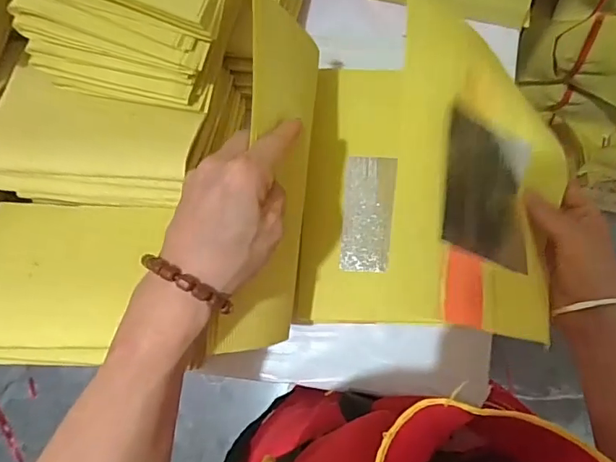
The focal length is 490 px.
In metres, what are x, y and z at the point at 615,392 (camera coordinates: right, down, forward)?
(0.209, 0.110, 0.311)

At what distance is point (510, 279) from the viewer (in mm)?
311

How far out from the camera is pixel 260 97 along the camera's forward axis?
0.314 m

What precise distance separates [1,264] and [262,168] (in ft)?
0.911

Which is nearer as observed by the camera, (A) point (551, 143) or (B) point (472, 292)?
(B) point (472, 292)

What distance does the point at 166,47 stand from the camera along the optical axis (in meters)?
0.344

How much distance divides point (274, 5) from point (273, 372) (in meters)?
0.283

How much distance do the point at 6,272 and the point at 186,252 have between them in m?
0.247

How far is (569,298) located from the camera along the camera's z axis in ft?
1.070

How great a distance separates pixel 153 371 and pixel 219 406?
42.68 inches

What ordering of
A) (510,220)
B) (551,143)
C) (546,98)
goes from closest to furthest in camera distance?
(510,220)
(551,143)
(546,98)

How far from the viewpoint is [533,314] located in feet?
1.063

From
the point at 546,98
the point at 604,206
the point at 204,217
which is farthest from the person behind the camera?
the point at 604,206

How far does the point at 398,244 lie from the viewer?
42.2 centimetres

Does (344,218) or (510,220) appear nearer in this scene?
(510,220)

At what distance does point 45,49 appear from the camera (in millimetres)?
375

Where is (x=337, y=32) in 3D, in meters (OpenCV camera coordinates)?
(0.030, -0.200, 0.491)

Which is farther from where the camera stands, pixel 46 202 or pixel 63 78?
pixel 46 202

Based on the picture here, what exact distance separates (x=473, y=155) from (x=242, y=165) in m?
0.157

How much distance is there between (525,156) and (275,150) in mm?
185

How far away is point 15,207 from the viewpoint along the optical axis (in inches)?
17.50

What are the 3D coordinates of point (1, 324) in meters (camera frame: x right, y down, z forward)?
(-0.247, 0.076, 0.441)

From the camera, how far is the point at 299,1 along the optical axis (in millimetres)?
470
